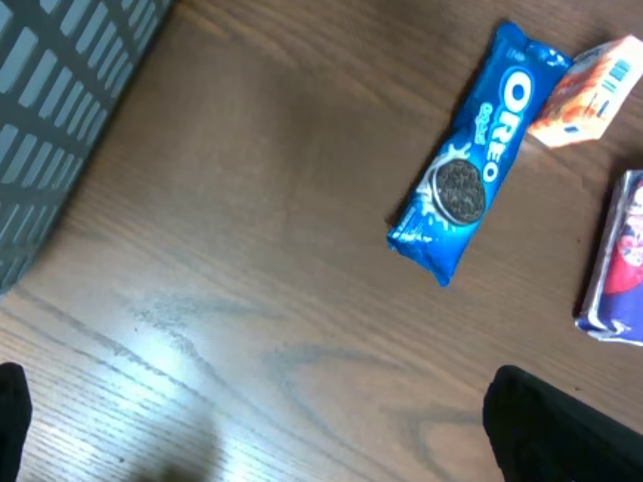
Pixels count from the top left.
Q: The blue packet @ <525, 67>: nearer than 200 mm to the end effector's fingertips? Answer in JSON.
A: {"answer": false}
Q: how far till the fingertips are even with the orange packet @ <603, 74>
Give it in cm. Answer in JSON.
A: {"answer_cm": 26.3}
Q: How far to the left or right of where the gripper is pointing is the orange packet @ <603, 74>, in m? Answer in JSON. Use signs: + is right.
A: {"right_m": 0.237}
